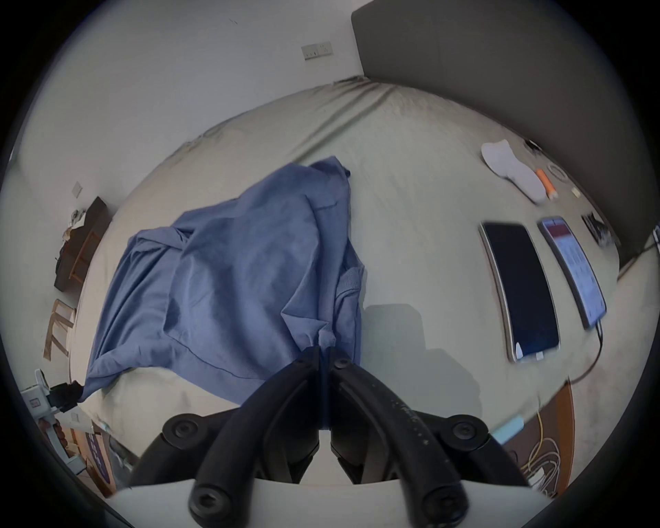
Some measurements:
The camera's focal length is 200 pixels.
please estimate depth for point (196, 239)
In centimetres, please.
about 22.9 centimetres
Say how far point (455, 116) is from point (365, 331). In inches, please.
about 22.8 inches
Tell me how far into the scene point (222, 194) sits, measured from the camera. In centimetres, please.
about 33.4 centimetres
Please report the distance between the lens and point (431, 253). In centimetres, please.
about 18.0 centimetres
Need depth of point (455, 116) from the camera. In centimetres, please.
about 34.9 centimetres
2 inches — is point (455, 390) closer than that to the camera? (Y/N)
N
